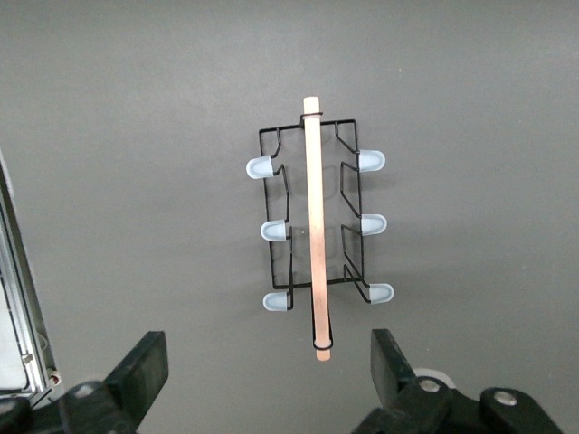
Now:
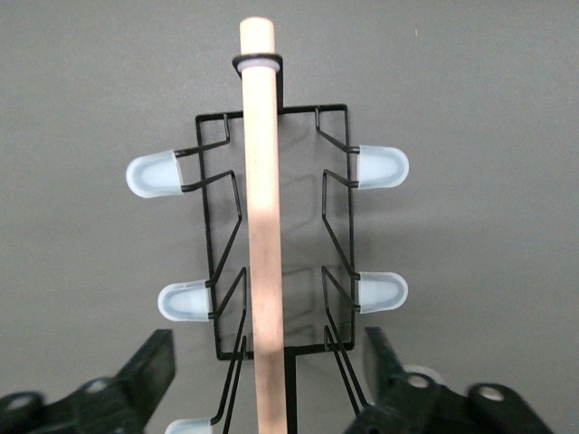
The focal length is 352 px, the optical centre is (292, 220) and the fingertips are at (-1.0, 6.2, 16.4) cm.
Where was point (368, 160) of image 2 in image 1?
[364, 157]
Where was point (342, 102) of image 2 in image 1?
[352, 117]
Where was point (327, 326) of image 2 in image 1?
[346, 265]
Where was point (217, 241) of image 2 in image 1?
[273, 209]
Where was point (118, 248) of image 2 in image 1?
[207, 216]
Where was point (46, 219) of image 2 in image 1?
[162, 198]
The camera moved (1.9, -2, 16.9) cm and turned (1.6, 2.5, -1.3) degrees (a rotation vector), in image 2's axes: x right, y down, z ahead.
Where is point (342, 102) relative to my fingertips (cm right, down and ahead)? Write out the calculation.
Match in image 1: (352, 117)
Lens distortion: small
With the camera's turn undone = (352, 117) rotated by (-1.6, -2.5, 1.3) degrees = (338, 129)
Disparity in y = 129 − 102 = 27 px
Pixels from centre = 129 − 220 = -91 px
Depth = (focal length × move down − pixels from centre × move ahead) ÷ disparity = (352 × (-2) − (-91) × 16.9) ÷ 27 = (-704 − (-1537.9)) ÷ 27 = 833.9 ÷ 27 = 30.9 cm
Right of the camera = (x − centre x) × depth ÷ focal length = (342 − 292) × 30.9 ÷ 352 = 4.4 cm
Down from the camera = (y − centre y) × depth ÷ focal length = (102 − 220) × 30.9 ÷ 352 = -10.4 cm
Offset = (right, down, depth) − fingertips = (4.4, -10.4, 30.9) − (-1.0, 6.2, 16.4) = (5.4, -16.6, 14.5) cm
Between the fingers? no
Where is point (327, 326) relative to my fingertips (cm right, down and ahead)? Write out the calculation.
Match in image 1: (346, 265)
Lens distortion: small
With the camera's turn undone = (346, 265) rotated by (-1.6, -2.5, 1.3) degrees = (329, 276)
Disparity in y = 276 − 326 = -50 px
Pixels from centre = 276 − 220 = 56 px
Depth = (focal length × move down − pixels from centre × move ahead) ÷ disparity = (352 × (-2) − 56 × 16.9) ÷ (-50) = (-704 − 946.4) ÷ (-50) = -1650.4 ÷ (-50) = 33.0 cm
Right of the camera = (x − centre x) × depth ÷ focal length = (327 − 292) × 33.0 ÷ 352 = 3.3 cm
Down from the camera = (y − centre y) × depth ÷ focal length = (326 − 220) × 33.0 ÷ 352 = 9.9 cm
Offset = (right, down, depth) − fingertips = (3.3, 9.9, 33.0) − (-1.0, 6.2, 16.4) = (4.3, 3.7, 16.6) cm
Between the fingers? no
